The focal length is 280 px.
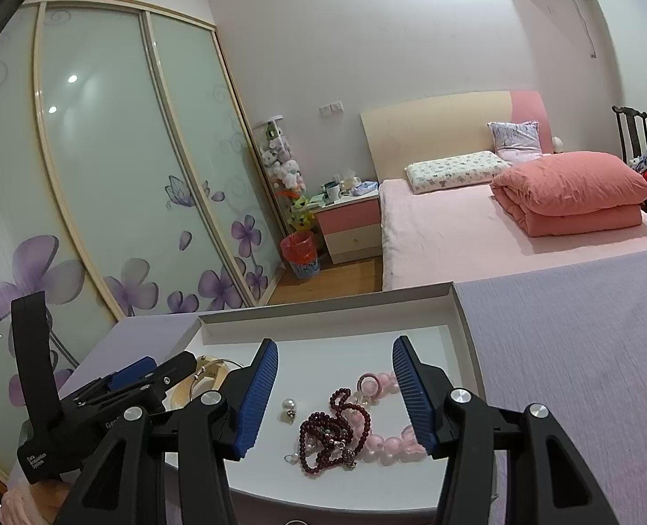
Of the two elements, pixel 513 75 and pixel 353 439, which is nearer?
pixel 353 439

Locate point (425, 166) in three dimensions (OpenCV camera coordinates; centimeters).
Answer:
(66.9, -64.9, 168.3)

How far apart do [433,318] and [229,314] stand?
9.64 inches

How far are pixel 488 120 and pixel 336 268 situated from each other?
1598 mm

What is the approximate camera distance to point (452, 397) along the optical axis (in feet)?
0.23

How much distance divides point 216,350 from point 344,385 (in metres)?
0.19

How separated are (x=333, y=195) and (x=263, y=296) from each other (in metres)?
0.85

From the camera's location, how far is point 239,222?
5.783 ft

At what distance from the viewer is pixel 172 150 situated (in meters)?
1.26

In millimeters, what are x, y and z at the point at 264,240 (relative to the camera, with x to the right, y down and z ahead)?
(-440, -167, 2054)

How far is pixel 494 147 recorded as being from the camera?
1.57 m

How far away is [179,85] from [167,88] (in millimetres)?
161

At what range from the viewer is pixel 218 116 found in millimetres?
1662

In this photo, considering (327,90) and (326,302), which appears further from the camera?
(327,90)

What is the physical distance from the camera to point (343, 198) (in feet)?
6.17

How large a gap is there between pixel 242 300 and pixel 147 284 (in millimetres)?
721

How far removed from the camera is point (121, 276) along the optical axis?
0.90 meters

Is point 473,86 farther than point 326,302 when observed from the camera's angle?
Yes

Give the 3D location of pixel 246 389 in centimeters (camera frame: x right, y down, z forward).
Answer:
(-2.6, 4.2, 8.4)

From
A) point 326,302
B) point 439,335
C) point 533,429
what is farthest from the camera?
point 326,302

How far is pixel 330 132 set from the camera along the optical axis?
6.325 feet

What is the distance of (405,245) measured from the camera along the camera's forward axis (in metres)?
1.09

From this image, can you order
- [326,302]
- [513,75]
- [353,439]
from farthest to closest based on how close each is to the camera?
[513,75]
[326,302]
[353,439]
